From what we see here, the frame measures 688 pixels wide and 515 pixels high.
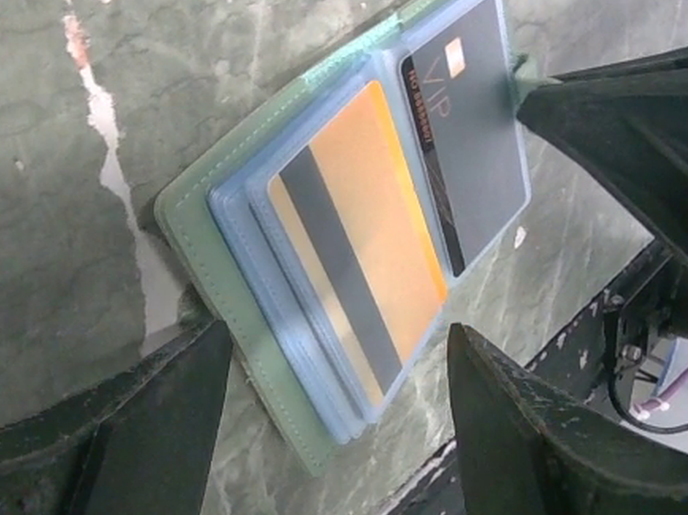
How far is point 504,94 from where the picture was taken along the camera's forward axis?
22.8cm

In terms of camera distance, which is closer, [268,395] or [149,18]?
[149,18]

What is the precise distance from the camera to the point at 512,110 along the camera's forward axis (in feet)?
0.765

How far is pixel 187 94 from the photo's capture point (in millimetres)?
148

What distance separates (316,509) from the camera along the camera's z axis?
0.708 ft

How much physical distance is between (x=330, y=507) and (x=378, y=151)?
12.8 cm

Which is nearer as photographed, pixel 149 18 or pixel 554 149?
pixel 149 18

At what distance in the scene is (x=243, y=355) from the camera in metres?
0.169

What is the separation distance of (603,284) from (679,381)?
0.207 m

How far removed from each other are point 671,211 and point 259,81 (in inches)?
5.38

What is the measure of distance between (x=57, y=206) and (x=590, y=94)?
15.8 centimetres

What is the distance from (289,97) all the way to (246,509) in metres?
0.124

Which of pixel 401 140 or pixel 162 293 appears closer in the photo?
pixel 162 293

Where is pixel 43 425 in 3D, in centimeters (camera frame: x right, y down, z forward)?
(-4.0, 2.2, 8.3)

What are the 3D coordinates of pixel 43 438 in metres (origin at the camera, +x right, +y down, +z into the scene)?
(-0.038, 0.023, 0.078)

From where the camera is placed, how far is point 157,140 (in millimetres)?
145

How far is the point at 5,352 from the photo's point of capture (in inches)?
5.13

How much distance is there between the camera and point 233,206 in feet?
0.484

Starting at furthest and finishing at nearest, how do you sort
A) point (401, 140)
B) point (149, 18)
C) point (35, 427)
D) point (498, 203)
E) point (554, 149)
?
point (554, 149)
point (498, 203)
point (401, 140)
point (149, 18)
point (35, 427)

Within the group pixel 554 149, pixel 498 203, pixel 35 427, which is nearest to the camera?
pixel 35 427

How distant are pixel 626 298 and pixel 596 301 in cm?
2.8

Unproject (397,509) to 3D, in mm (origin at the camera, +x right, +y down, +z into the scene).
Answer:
(22, 103, 252)

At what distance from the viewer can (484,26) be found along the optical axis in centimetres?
21.0
